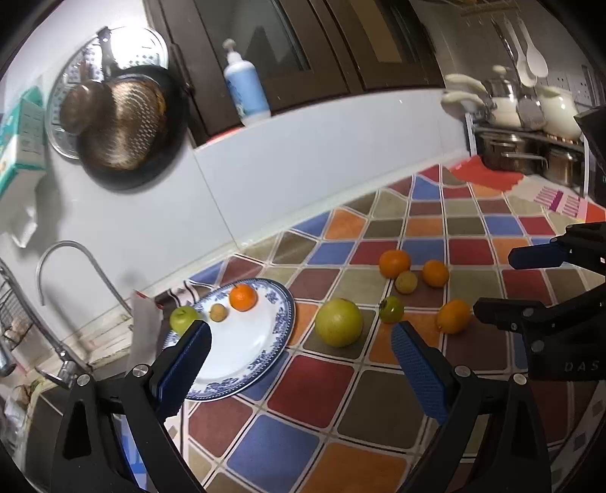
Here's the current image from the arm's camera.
Input: depth check: pixel (213, 341) beyond pixel (247, 427)?
Output: Yes.
Input: What is the depth value of pixel (327, 434)?
Output: 15.5 cm, roughly.
Input: Checking: how far is pixel (166, 296) from pixel (327, 434)?
Output: About 37.3 cm apart.
Input: Say the depth of pixel (166, 296).
Output: Close to 39.1 cm.
Input: What's the distance to pixel (374, 408) from the camera position?
Output: Estimated at 16.1 cm.
